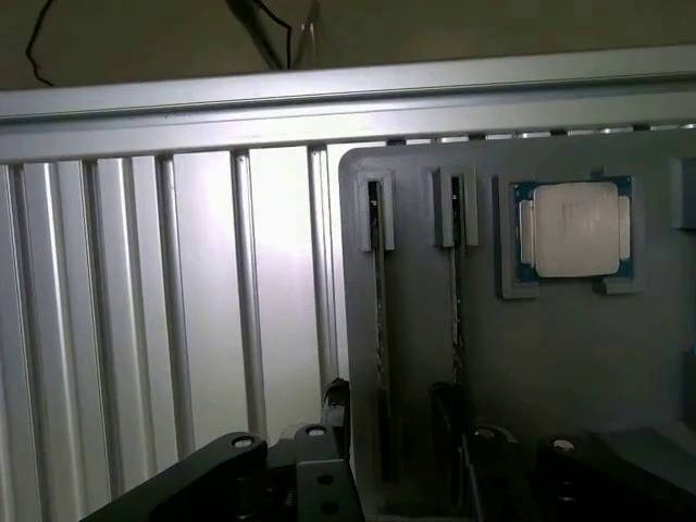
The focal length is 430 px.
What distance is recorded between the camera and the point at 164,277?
221 millimetres

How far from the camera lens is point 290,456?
100 mm

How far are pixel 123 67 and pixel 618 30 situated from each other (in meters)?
1.235

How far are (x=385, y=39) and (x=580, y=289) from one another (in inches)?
39.81

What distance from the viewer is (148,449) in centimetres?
22.6

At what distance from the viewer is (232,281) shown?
0.219 m

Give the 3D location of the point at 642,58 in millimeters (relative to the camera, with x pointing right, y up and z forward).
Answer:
(142, 100, 205)

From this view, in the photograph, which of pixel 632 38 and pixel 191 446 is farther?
pixel 632 38

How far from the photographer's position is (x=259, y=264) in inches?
8.60

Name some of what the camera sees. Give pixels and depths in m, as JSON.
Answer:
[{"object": "square silver processor chip", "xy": [573, 228], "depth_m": 0.189}, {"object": "grey holder", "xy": [544, 360], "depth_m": 0.206}]

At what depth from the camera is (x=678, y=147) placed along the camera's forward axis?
0.651 feet

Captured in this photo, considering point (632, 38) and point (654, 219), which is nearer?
point (654, 219)

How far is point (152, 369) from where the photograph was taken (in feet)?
0.733

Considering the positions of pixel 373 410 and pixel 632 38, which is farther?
pixel 632 38

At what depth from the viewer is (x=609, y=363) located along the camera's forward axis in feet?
0.672

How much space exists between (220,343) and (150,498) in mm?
146

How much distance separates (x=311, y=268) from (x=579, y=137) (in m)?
0.143

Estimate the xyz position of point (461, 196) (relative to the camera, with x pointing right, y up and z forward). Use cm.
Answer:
(4.8, 2.9, 18.1)
